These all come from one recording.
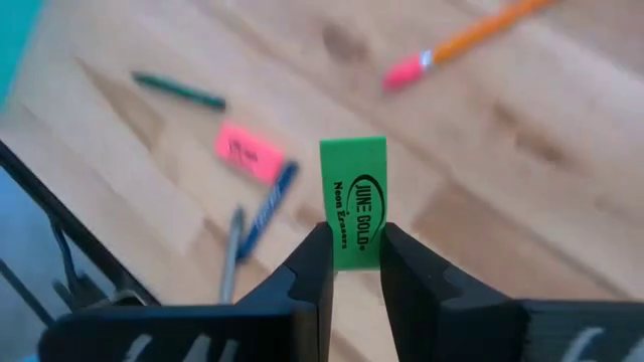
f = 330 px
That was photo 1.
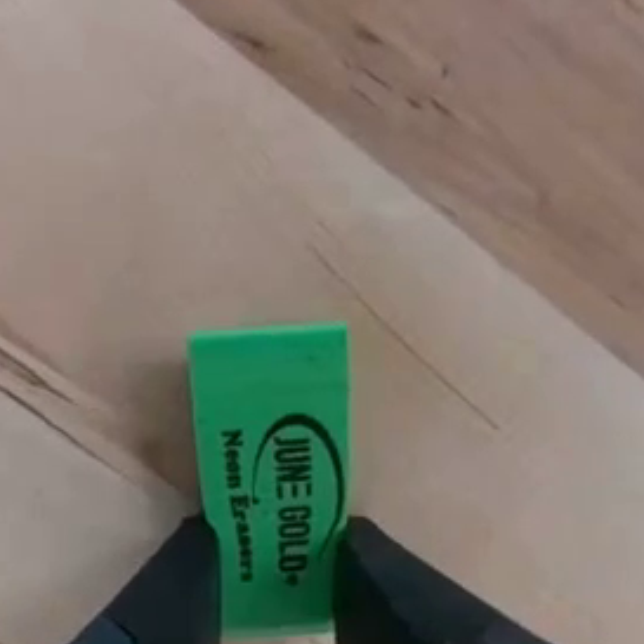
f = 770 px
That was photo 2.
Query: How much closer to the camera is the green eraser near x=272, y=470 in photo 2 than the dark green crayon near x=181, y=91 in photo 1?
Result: 5.9 in
